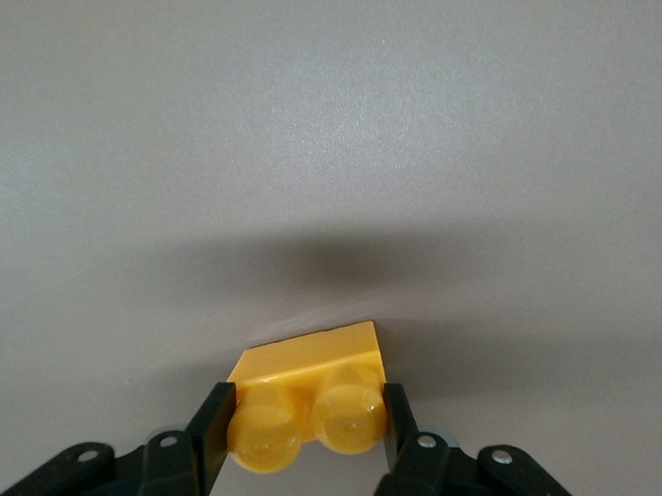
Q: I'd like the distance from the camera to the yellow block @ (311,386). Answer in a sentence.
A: From where the picture was taken, the yellow block @ (311,386) is about 6 in away.
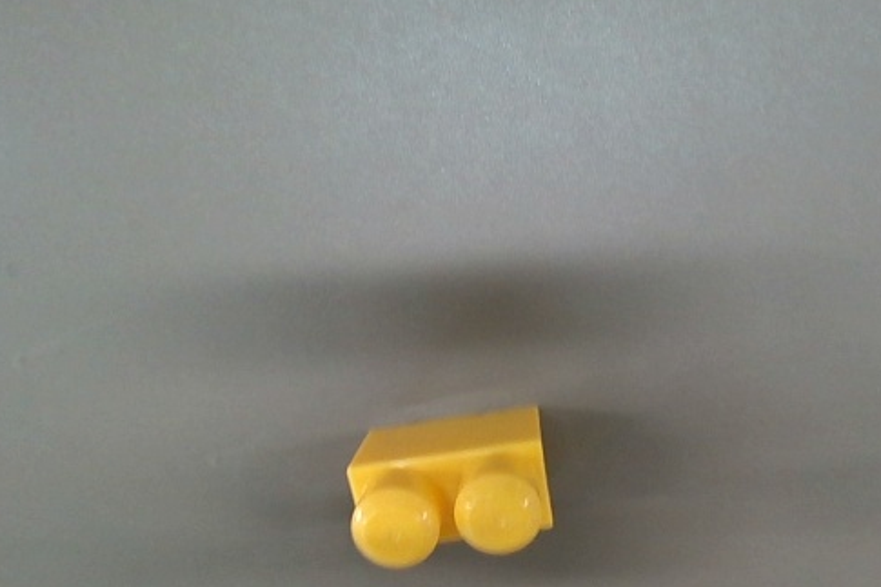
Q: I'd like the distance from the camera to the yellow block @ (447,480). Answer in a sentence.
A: From where the picture was taken, the yellow block @ (447,480) is about 9 in away.
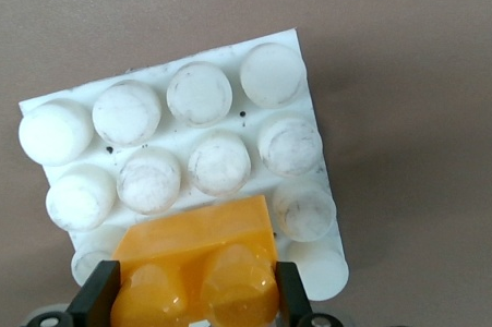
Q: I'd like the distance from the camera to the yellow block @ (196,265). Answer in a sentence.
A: From where the picture was taken, the yellow block @ (196,265) is about 6 in away.
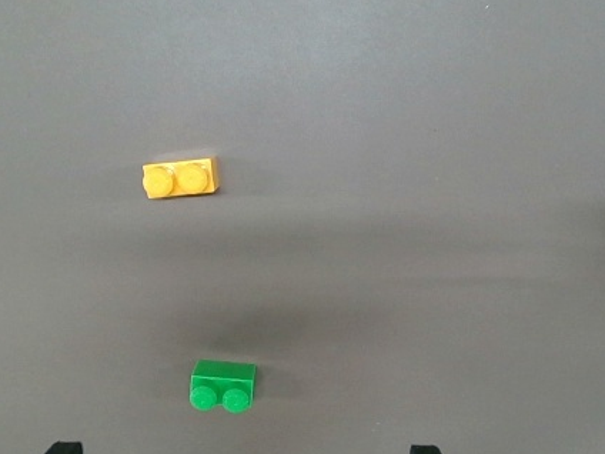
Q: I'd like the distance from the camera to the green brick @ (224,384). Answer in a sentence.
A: From where the picture was taken, the green brick @ (224,384) is about 22 in away.
